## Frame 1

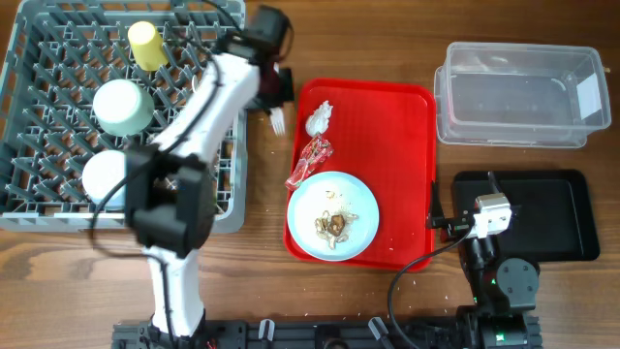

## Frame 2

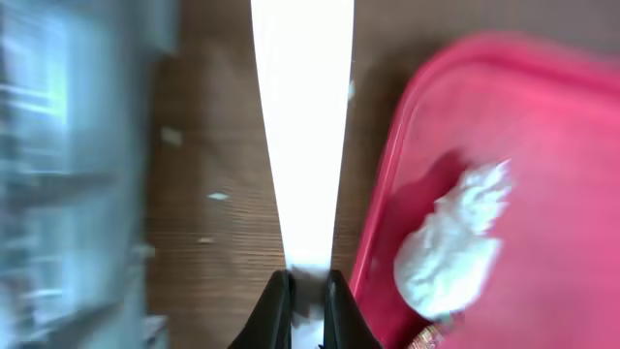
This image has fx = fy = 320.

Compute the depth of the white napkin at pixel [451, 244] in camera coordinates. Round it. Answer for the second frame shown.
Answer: Somewhere near 6 inches.
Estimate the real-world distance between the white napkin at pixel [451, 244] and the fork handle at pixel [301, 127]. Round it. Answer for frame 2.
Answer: Around 5 inches, point to point.
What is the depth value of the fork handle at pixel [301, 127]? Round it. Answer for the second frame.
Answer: 3 inches, roughly.
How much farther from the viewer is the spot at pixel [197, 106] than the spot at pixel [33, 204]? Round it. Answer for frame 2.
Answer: Depth difference is 3 inches.
